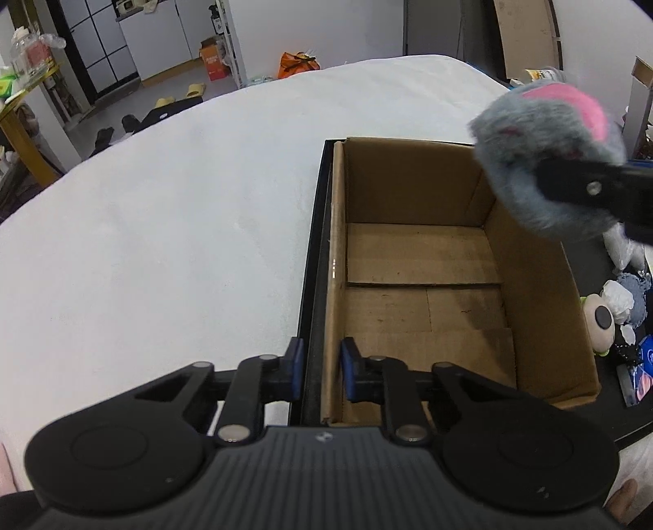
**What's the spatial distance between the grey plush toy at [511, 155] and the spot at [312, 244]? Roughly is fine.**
195 mm

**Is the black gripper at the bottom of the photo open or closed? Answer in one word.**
Open

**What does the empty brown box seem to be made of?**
It seems to be made of cardboard.

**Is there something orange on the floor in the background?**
Yes, there is.

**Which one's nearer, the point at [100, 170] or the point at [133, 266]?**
the point at [133, 266]

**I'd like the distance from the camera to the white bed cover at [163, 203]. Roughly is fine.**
358 mm

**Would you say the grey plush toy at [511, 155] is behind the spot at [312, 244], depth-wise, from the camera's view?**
no

